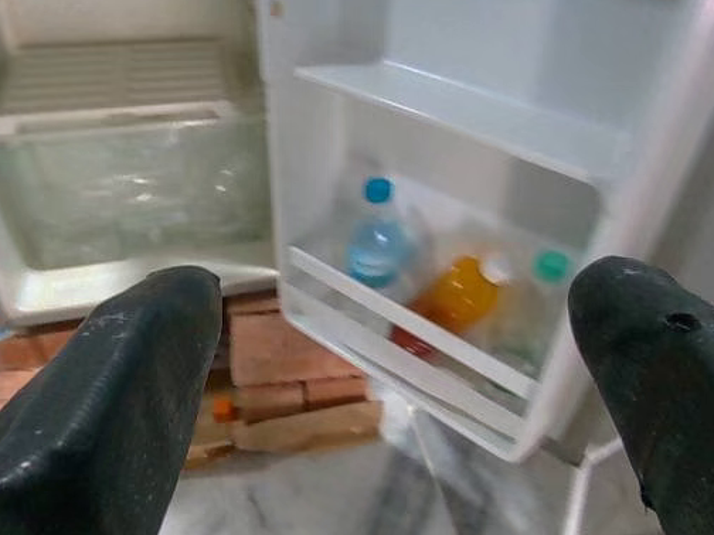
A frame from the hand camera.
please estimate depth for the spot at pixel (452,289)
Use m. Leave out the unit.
0.614
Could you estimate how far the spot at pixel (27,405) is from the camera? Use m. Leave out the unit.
0.062
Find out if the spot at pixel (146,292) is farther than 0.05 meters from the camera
Yes
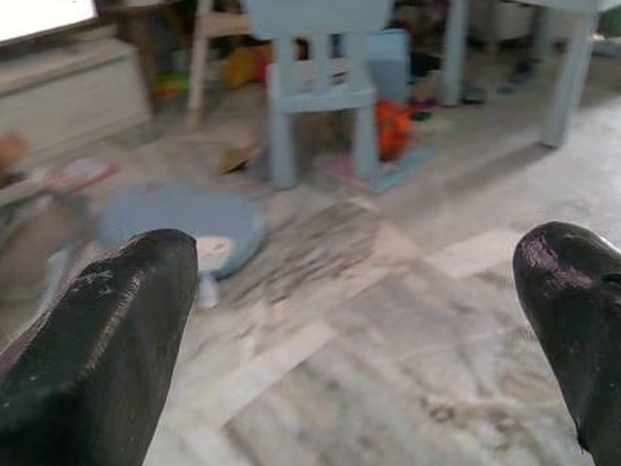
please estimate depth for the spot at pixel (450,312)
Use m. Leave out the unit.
1.138
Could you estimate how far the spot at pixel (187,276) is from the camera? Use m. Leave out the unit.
0.101
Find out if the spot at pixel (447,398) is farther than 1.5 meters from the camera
No
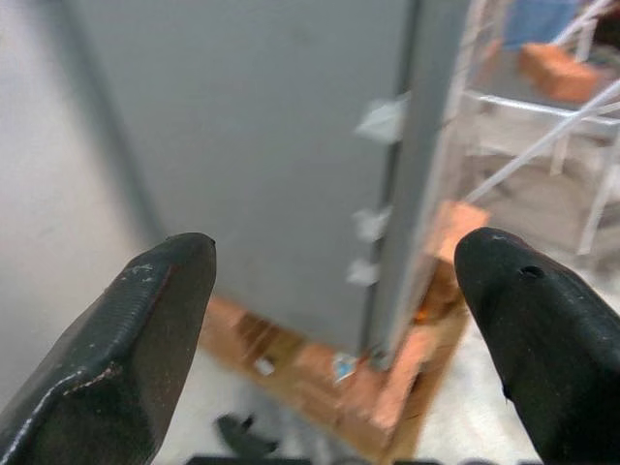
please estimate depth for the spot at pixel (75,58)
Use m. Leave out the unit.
0.518
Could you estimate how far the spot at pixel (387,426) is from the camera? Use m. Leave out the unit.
0.681
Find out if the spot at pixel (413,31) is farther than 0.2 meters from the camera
Yes
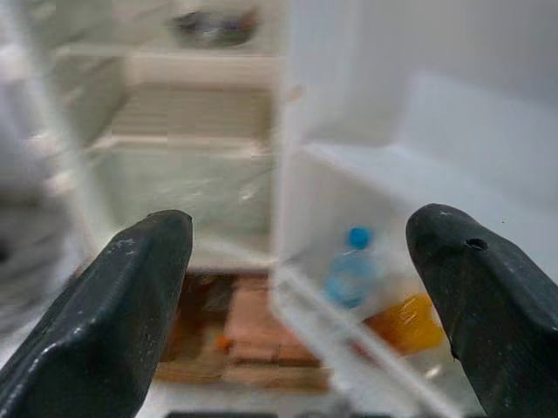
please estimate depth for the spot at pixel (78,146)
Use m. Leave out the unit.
0.645
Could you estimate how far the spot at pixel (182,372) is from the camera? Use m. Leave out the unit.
0.817
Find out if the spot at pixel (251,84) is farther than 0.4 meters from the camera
Yes
